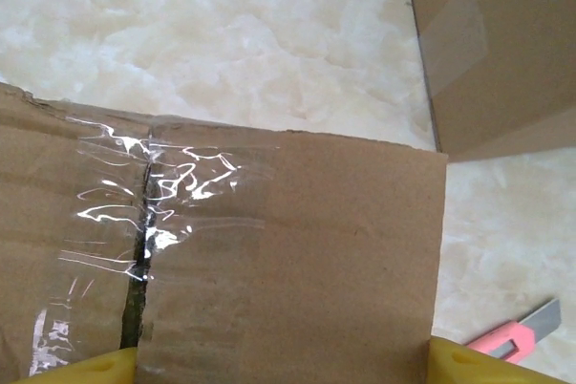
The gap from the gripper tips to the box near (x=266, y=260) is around 2.8 centimeters.
